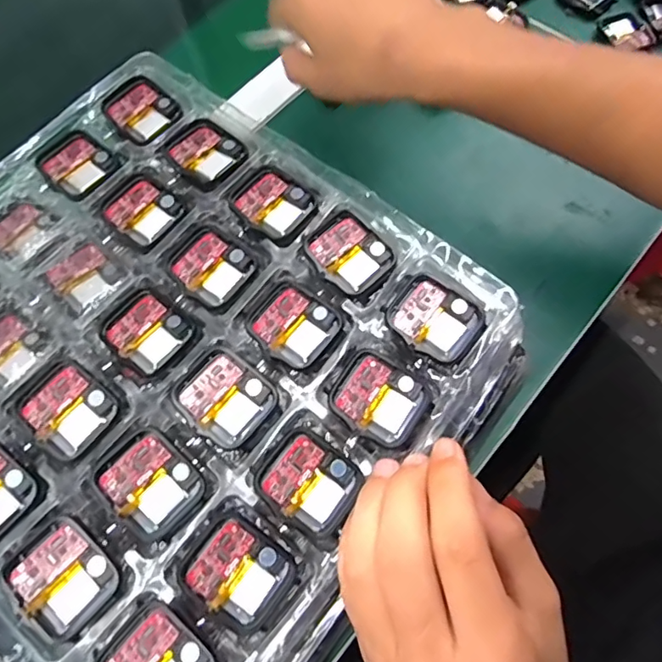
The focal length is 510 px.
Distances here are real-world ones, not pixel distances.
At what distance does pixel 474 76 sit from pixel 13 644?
0.346m

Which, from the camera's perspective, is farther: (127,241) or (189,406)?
(127,241)

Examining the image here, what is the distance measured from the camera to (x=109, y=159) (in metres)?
0.307

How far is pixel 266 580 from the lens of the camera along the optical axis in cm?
22.3

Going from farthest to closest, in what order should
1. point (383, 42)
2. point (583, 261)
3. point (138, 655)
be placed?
point (583, 261), point (383, 42), point (138, 655)

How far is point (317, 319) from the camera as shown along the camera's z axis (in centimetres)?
26.0

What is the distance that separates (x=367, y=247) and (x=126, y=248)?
0.443 ft

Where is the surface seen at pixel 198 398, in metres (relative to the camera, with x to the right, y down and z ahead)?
(-0.063, 0.032, 0.244)

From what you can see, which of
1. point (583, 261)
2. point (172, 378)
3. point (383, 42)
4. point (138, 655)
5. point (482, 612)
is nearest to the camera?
point (482, 612)

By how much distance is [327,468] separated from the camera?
9.26 inches

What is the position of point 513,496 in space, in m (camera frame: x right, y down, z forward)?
(0.356, 0.320, 0.989)

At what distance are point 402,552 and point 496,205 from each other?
0.296 m

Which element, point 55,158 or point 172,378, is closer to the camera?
point 172,378

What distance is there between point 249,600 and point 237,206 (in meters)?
0.195

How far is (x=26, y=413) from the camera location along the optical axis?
24.5 cm

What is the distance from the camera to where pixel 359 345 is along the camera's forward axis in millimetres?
262

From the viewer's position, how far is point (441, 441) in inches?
8.51

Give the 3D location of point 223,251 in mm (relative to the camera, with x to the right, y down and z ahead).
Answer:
(-58, -43, 278)

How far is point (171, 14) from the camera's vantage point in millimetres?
810

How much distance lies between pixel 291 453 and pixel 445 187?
0.871ft

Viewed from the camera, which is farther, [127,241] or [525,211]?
[525,211]

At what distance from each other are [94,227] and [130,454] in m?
0.136

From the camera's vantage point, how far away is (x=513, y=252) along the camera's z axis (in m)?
0.407
